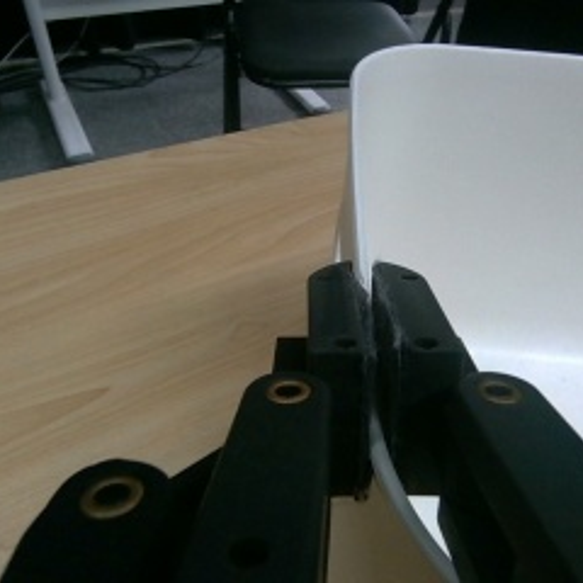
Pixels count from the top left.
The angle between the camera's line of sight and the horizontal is 45 degrees.
